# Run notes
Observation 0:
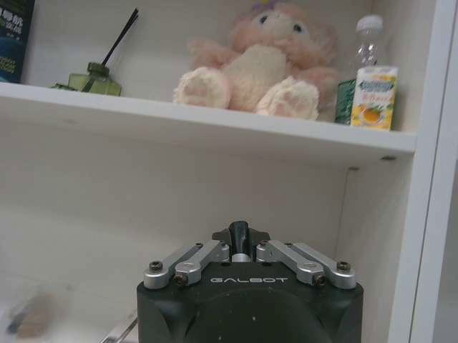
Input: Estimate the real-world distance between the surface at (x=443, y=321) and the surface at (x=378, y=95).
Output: about 0.398 m
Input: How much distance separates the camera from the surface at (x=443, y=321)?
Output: about 0.447 m
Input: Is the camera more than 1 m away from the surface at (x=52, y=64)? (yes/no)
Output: no
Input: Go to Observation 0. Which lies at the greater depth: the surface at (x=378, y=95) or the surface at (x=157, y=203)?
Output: the surface at (x=157, y=203)
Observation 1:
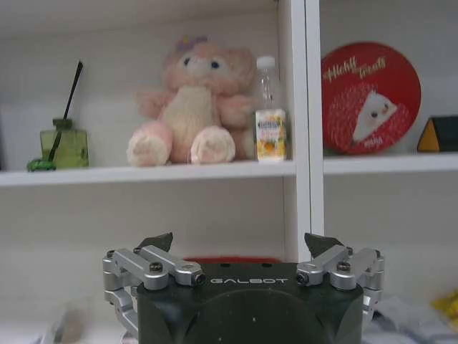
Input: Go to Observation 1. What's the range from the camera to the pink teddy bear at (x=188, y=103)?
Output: about 0.508 m
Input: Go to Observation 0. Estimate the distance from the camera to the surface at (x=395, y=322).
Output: about 0.255 m
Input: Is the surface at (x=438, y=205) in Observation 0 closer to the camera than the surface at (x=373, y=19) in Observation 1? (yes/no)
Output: yes
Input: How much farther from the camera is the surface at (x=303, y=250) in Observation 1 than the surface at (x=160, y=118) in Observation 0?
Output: 0.087 m
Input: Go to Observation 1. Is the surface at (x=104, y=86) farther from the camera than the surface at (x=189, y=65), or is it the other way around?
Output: the surface at (x=104, y=86)
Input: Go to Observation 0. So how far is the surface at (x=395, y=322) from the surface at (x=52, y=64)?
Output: about 0.710 m
